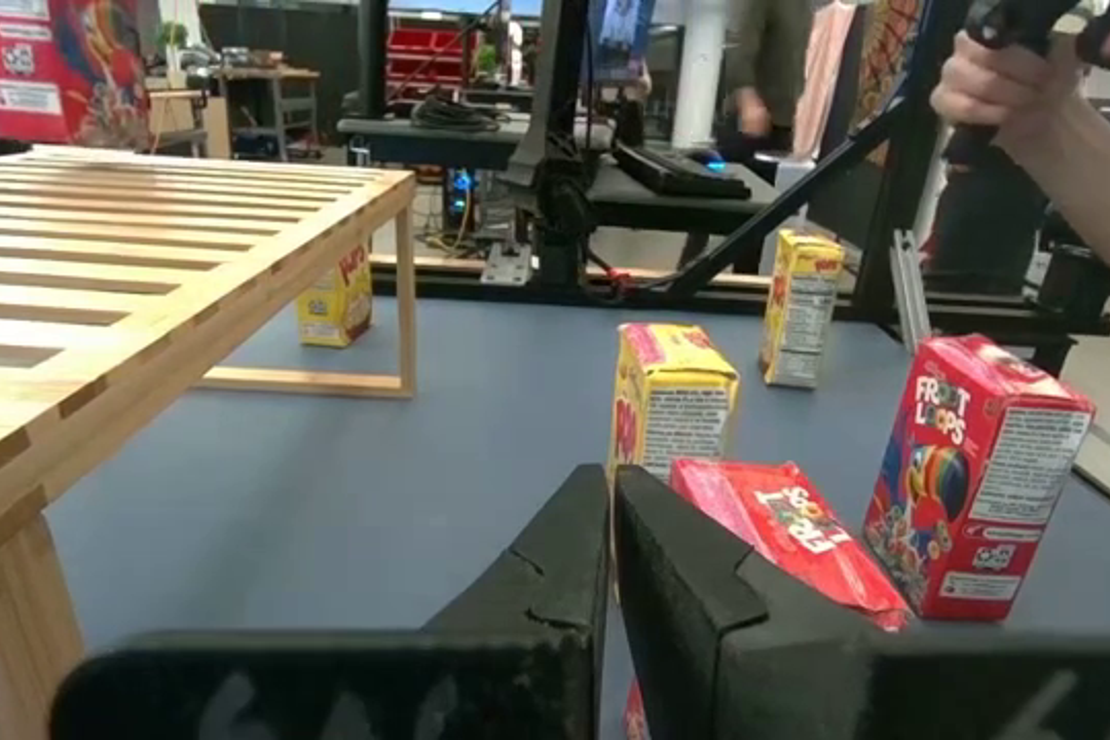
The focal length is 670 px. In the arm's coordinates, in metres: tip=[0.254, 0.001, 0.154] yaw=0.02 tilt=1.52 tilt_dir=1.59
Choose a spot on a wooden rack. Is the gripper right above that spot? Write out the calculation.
Wooden rack: pixel (95, 266)
Spot straight below the gripper: below the picture
Error right in the picture ≈ -0.159 m
Error up in the picture ≈ 0.117 m
Picture right, in the arm's axes = (cos(yaw), sin(yaw)) = (cos(0.02), sin(0.02)) = (1.000, 0.020)
Picture up, in the arm's axes = (-sin(yaw), cos(yaw)) = (-0.020, 1.000)
Move = error right × picture right + error up × picture up = -0.159 × (1.000, 0.020) + 0.117 × (-0.020, 1.000) = (-0.161, 0.114) m
Goal = tip + move = (0.254, 0.001) + (-0.161, 0.114) = (0.093, 0.115) m
Distance to move = √((-0.161)² + 0.114²) = 0.197 m
Lined up (within 0.02 m)? 0.197 ≥ 0.02, so no
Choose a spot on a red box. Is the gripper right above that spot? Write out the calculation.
Red box: pixel (989, 430)
Spot straight below the gripper: below the picture
Error right in the picture ≈ 0.184 m
Error up in the picture ≈ 0.162 m
Picture right, in the arm's axes = (cos(yaw), sin(yaw)) = (cos(0.02), sin(0.02)) = (1.000, 0.020)
Picture up, in the arm's axes = (-sin(yaw), cos(yaw)) = (-0.020, 1.000)
Move = error right × picture right + error up × picture up = 0.184 × (1.000, 0.020) + 0.162 × (-0.020, 1.000) = (0.181, 0.166) m
Goal = tip + move = (0.254, 0.001) + (0.181, 0.166) = (0.435, 0.167) m
Distance to move = √(0.181² + 0.166²) = 0.246 m
Lined up (within 0.02 m)? 0.246 ≥ 0.02, so no
